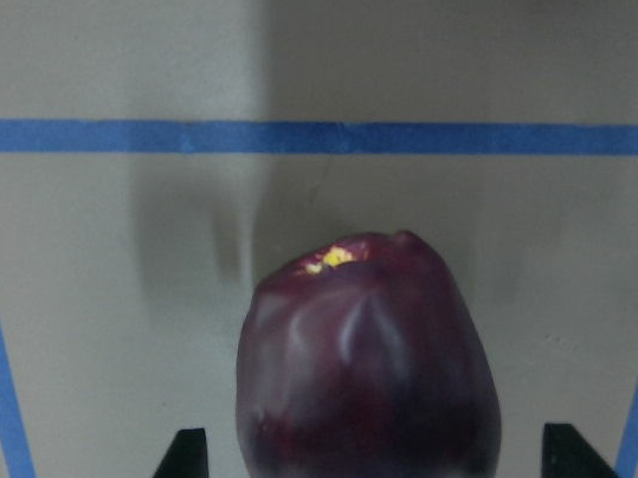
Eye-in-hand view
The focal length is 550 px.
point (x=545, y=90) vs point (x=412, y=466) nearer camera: point (x=412, y=466)
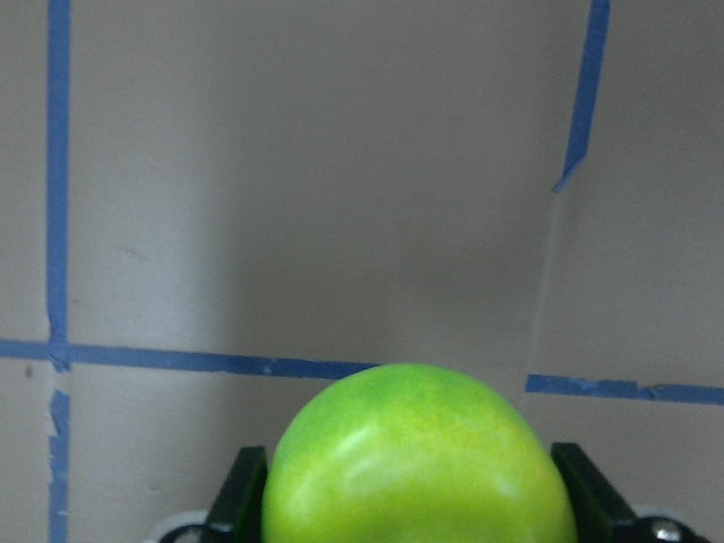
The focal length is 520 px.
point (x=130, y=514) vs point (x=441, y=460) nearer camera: point (x=441, y=460)
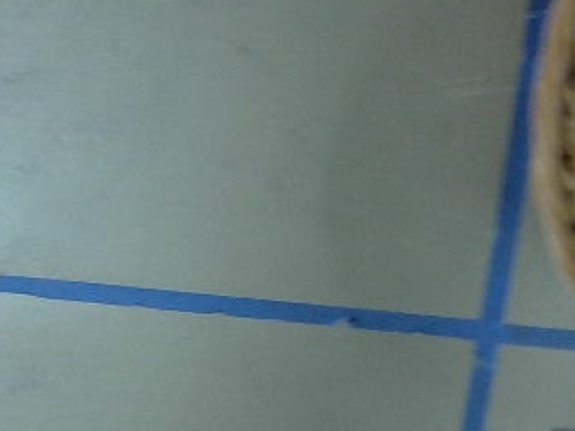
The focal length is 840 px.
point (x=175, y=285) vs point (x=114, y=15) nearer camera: point (x=114, y=15)
